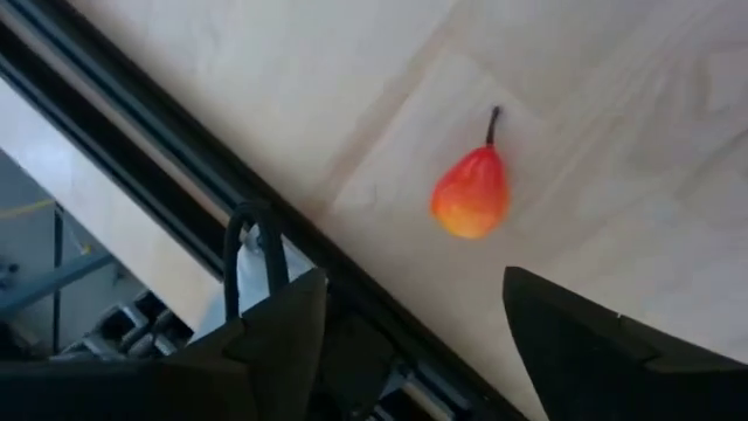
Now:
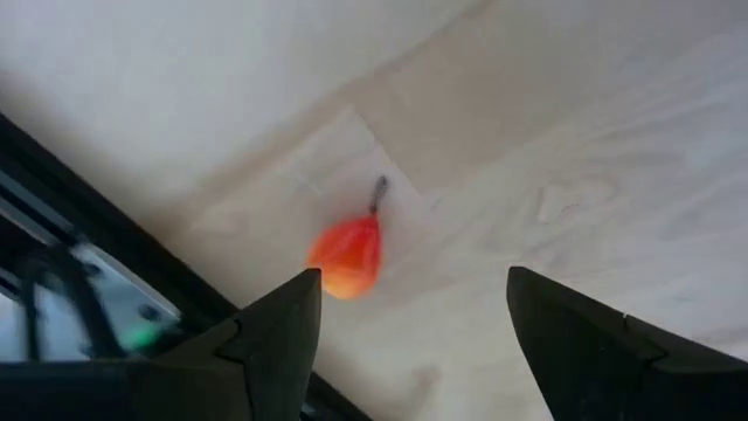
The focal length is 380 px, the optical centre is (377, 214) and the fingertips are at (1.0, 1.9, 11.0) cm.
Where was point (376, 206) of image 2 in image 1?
[493, 138]
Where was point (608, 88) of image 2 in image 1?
out of view
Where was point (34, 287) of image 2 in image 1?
[237, 255]
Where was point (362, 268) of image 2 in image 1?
[486, 203]
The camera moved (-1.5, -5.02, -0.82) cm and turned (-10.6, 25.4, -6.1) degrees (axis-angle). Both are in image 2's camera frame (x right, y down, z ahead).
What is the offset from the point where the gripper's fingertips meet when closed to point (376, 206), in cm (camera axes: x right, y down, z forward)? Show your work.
Match in image 1: (493, 138)
Lens distortion: small
Corrected for the turn = (493, 138) rotated by (10.6, -25.4, 6.1) degrees = (333, 69)
Parallax in y = 69 - 206 = -137 px
Pixels from centre = 69 - 214 = -145 px
Depth = (focal length * move down - pixels from centre * move ahead) / parallax = (380 * (-5.02) - (-145) * (-0.82)) / (-137) = (-1907.6 - 118.9) / (-137) = -2026.5 / (-137) = 14.8 cm
Right of the camera = (x - centre x) * depth / focal length = (376 - 377) * 14.8 / 380 = 0.0 cm
Down from the camera = (y - centre y) * depth / focal length = (206 - 214) * 14.8 / 380 = -0.3 cm
From the fingertips = (right, down, depth) - fingertips = (0.0, -0.3, 14.8) - (1.0, 1.9, 11.0) = (-1.0, -2.2, 3.8) cm
Would the fingertips close on that exact spot? no
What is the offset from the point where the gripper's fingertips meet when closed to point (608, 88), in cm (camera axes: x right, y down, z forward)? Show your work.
Match in image 1: out of view, so can't triangulate
Depth by eye ~ 11.8 cm
Right of the camera ~ 7.3 cm
Down from the camera ~ -4.0 cm
From the fingertips = (right, down, depth) - fingertips = (7.3, -4.0, 11.8) - (1.0, 1.9, 11.0) = (6.3, -5.9, 0.8) cm
Would the fingertips close on that exact spot? no
